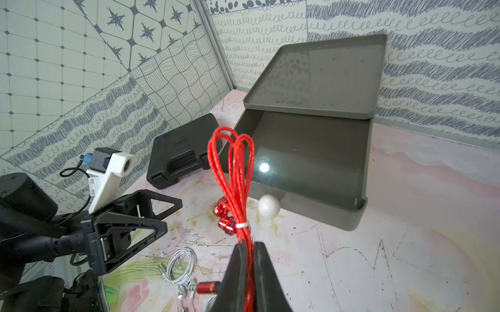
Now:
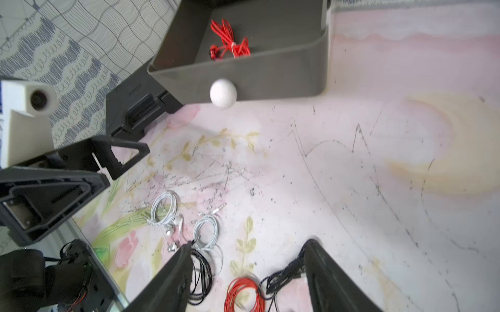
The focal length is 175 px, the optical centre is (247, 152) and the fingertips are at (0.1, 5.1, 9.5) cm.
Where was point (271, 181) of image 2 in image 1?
[289, 273]
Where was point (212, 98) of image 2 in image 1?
[259, 208]
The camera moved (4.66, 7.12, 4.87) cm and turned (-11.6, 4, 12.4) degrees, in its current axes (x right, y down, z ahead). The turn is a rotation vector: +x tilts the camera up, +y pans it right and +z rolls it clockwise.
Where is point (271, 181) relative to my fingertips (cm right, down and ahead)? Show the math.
Match in image 1: (289, 273)
Lens distortion: small, but non-square pixels can throw off triangulation
Depth by eye ≈ 31.3 cm
Right of the camera ≈ 4.2 cm
Down from the camera ≈ 4.9 cm
From the fingertips = (right, down, depth) - fingertips = (4.2, 4.9, 31.3) - (0.1, 5.1, 9.5) = (4.1, -0.2, 21.8) cm
Between the fingers? no
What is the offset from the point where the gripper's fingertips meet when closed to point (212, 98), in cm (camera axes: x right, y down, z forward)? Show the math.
Match in image 1: (259, 208)
Lens distortion: small, but non-square pixels can throw off triangulation
Depth by eye ≈ 18.5 cm
Right of the camera ≈ -3.7 cm
Down from the camera ≈ -5.3 cm
From the fingertips = (right, down, depth) - fingertips = (-3.7, -5.3, 18.5) - (0.1, 5.1, 9.5) = (-3.8, -10.4, 9.0) cm
Between the fingers? no
